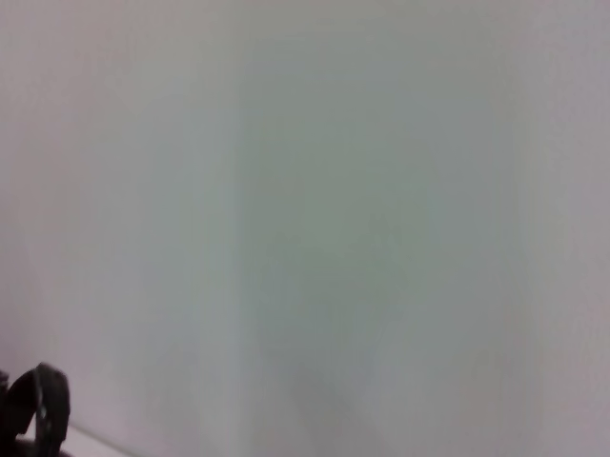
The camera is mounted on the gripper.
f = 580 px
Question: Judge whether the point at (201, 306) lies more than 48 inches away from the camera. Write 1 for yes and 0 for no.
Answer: 0

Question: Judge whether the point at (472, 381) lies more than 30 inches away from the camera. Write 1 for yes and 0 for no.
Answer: 0

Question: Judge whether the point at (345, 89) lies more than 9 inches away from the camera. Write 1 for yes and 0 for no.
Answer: 1

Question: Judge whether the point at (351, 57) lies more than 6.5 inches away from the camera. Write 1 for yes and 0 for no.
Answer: 1

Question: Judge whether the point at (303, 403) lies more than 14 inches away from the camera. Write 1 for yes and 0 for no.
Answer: 1

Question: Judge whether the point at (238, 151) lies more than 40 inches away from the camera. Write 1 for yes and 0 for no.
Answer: 0

